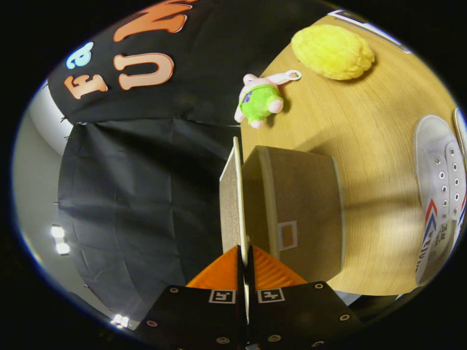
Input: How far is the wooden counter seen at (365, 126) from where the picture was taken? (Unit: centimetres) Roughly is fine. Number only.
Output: 19
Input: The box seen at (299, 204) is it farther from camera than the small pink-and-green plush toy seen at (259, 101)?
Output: No
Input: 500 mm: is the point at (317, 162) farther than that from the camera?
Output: No
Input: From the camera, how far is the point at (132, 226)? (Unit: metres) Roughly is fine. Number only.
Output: 0.78
